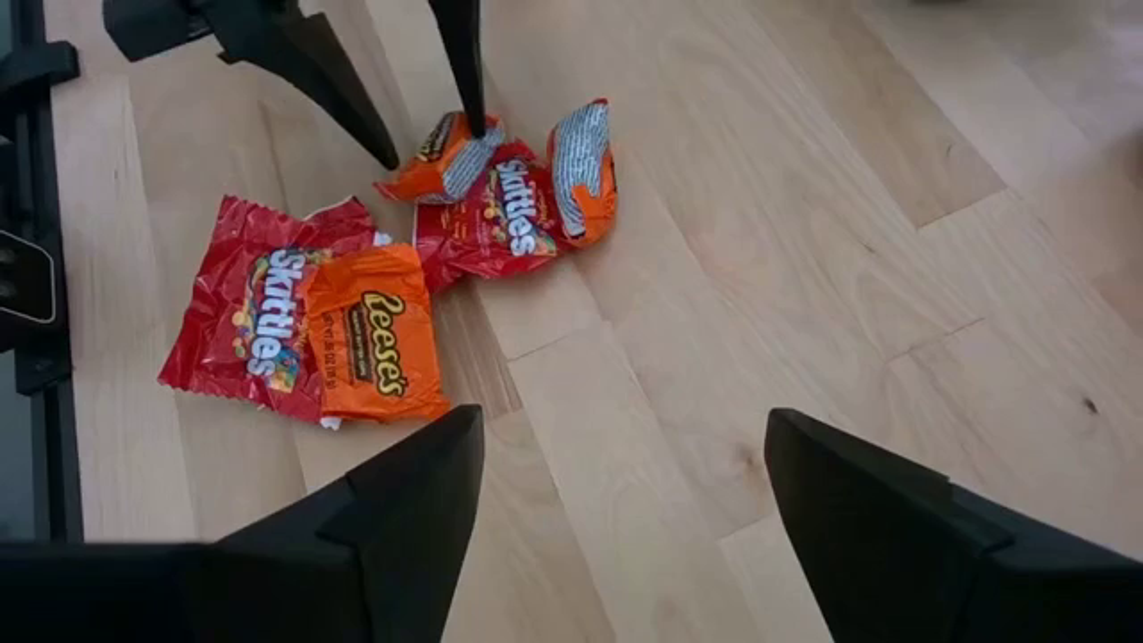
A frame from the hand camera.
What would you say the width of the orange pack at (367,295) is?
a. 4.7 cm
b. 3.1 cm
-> a. 4.7 cm
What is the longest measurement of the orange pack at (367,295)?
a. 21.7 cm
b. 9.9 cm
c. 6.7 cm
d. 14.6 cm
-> c. 6.7 cm
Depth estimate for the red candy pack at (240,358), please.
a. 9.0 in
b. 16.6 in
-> a. 9.0 in
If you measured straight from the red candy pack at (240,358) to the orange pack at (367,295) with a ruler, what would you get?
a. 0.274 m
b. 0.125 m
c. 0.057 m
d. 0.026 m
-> c. 0.057 m
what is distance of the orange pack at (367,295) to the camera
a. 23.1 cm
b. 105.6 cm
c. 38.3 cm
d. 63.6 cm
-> a. 23.1 cm
